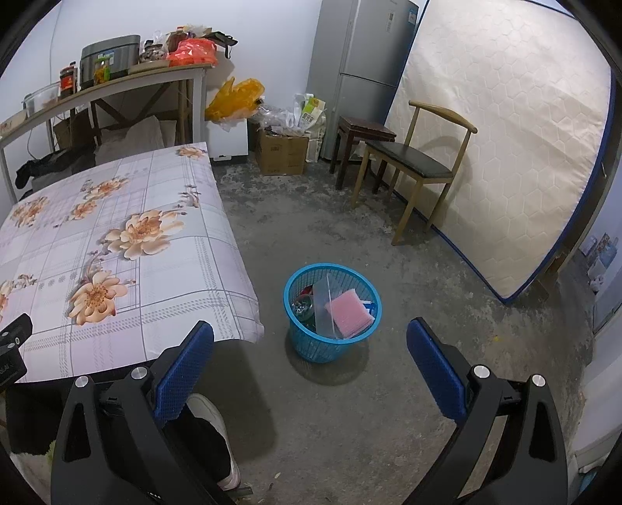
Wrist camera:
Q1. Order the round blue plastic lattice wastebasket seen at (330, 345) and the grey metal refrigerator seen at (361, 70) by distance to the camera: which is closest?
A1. The round blue plastic lattice wastebasket.

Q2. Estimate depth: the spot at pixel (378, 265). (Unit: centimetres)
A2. Approx. 103.2 cm.

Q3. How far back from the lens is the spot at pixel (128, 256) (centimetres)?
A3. Approx. 24.8 cm.

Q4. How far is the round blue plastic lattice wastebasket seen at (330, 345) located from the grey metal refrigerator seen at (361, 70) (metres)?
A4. Approx. 1.786 m.

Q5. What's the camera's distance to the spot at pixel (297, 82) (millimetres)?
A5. Approx. 1777 mm.

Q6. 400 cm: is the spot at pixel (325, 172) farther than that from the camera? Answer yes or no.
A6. No.

